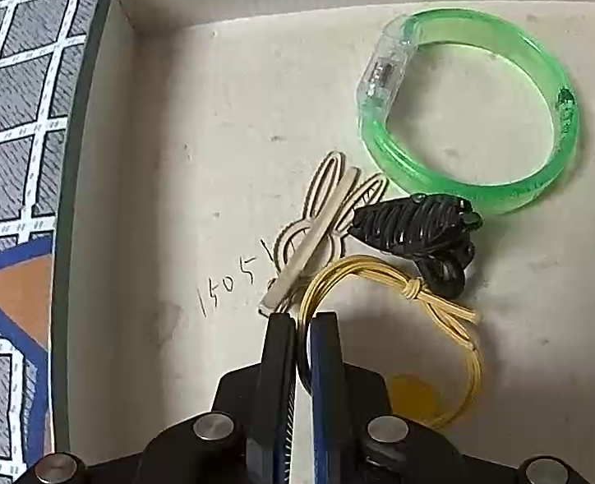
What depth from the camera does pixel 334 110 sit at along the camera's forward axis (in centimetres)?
16.6

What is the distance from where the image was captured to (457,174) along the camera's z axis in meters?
0.154

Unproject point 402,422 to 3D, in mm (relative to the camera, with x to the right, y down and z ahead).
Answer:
(18, 31, 82)

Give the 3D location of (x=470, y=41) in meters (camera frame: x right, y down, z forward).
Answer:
(0.064, -0.073, 0.168)

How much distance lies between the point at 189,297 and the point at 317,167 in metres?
0.057

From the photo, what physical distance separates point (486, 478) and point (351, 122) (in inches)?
4.80

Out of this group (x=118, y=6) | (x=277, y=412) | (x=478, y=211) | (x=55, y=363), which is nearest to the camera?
(x=277, y=412)

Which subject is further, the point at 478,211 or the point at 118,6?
the point at 118,6

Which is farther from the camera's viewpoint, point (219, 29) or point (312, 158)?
point (219, 29)

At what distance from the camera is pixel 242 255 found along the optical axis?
15.2 cm

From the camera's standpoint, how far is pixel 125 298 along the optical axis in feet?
0.490

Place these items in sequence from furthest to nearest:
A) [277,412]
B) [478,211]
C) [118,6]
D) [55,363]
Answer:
[118,6], [478,211], [55,363], [277,412]

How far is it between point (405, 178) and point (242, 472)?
0.320 ft

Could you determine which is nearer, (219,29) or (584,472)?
(584,472)

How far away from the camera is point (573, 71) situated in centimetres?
16.4

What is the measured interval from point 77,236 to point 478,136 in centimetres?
12.9

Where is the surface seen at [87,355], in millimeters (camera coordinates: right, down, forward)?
(-57, 32, 129)

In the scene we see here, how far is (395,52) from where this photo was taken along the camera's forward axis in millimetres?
156

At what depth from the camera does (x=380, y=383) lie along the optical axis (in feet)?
0.316

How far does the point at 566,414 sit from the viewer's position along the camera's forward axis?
0.423 feet

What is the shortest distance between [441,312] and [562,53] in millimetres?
115

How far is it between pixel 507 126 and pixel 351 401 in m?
0.115

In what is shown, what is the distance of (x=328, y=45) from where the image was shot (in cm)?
17.5
